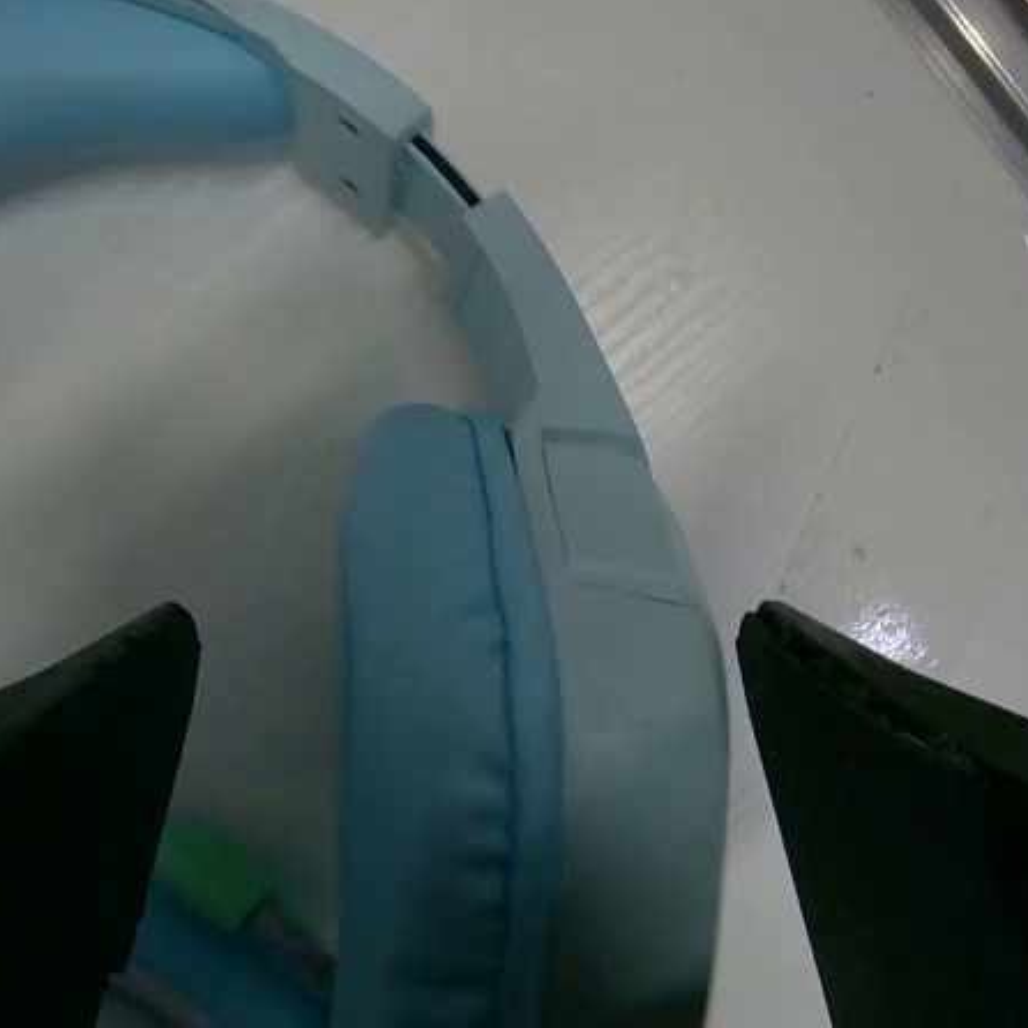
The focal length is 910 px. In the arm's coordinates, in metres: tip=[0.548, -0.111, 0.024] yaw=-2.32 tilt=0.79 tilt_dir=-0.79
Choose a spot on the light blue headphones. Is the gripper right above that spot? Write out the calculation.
Light blue headphones: at (538, 780)
Where the gripper would land: (466, 623)
Error right in the picture ≈ 0.006 m
Error up in the picture ≈ -0.007 m
Picture right, in the arm's axes = (cos(yaw), sin(yaw)) = (cos(-2.32), sin(-2.32)) = (-0.681, -0.732)
Picture up, in the arm's axes = (-sin(yaw), cos(yaw)) = (0.732, -0.681)
Move = error right × picture right + error up × picture up = 0.006 × (-0.681, -0.732) + (-0.007) × (0.732, -0.681) = (-0.009, 0.000) m
New position = tip + move = (0.548, -0.111) + (-0.009, 0.000) = (0.539, -0.111) m
Length of the move = √((-0.009)² + 0.000²) = 0.009 m
Lined up (within 0.02 m)? 0.009 < 0.02, so yes
